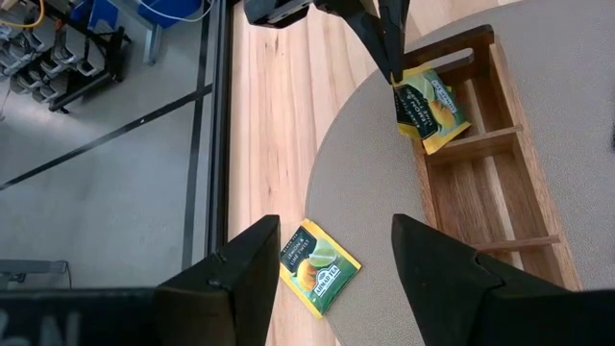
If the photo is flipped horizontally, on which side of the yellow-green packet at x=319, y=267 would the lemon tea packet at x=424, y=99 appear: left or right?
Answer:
left
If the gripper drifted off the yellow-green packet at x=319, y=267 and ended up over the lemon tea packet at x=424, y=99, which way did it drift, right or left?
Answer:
right
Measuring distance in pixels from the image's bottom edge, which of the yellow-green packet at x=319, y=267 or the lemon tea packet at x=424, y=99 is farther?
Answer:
the lemon tea packet
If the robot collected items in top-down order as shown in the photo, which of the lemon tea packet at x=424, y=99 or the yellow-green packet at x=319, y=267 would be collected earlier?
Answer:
the lemon tea packet
